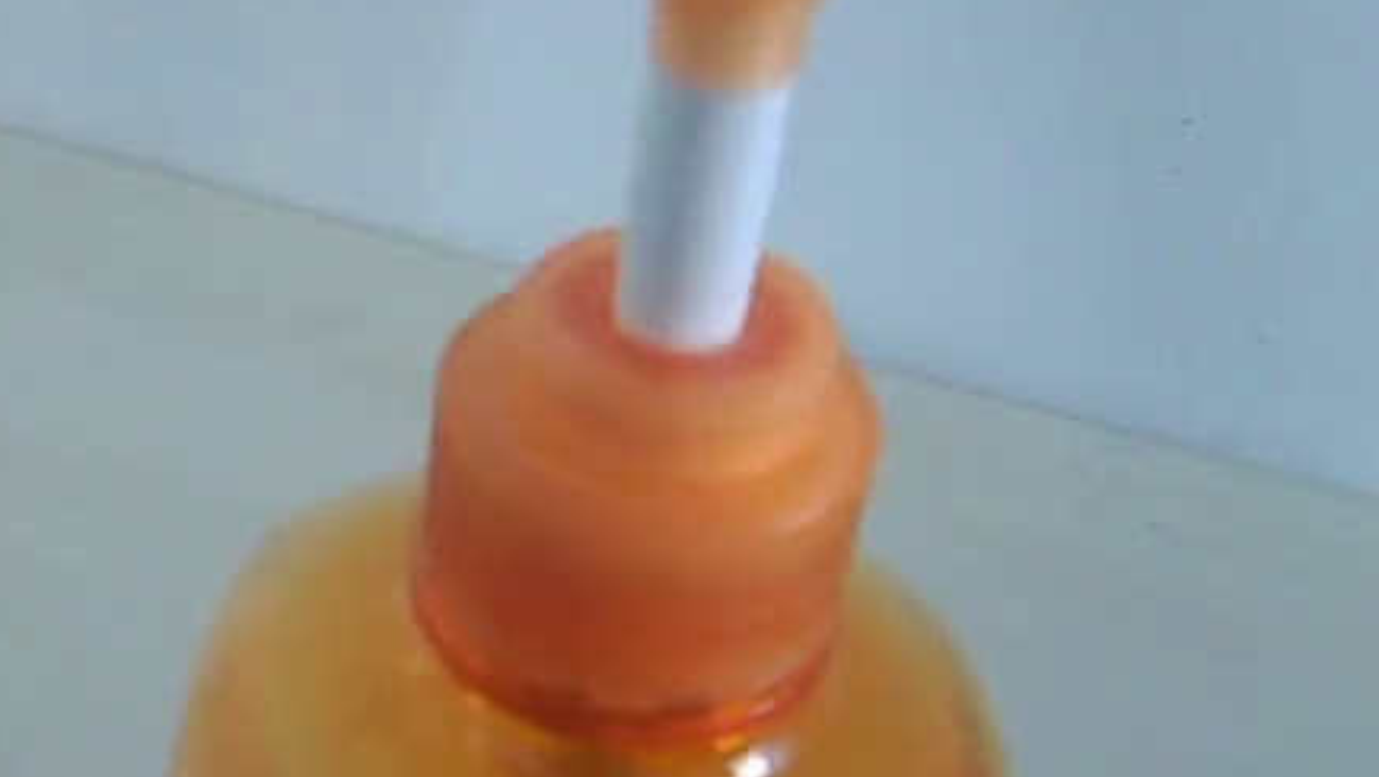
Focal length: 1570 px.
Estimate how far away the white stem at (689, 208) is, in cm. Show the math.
Physical size: about 4.8 cm
Endpoints: (631, 198), (766, 222)
Size in pixels = sqrt((766 - 631)^2 + (222 - 198)^2) = 137 px
Depth = focal length * physical size / size in pixels = 1570 * 4.8 / 137 = 55.0 cm
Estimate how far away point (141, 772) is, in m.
0.399
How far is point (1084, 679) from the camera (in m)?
0.458
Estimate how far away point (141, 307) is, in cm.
56.8
